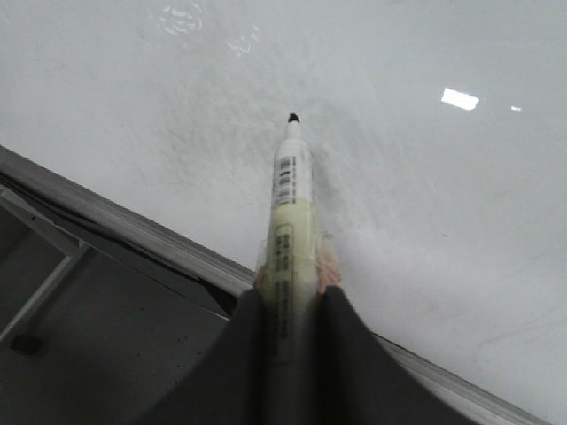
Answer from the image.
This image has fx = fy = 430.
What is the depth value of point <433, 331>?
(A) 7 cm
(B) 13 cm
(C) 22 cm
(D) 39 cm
C
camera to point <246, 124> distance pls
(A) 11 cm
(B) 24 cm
B
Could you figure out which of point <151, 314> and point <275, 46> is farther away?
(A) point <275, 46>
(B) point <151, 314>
B
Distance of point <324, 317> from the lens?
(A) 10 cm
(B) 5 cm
A
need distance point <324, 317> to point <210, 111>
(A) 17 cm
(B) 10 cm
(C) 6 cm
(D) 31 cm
A
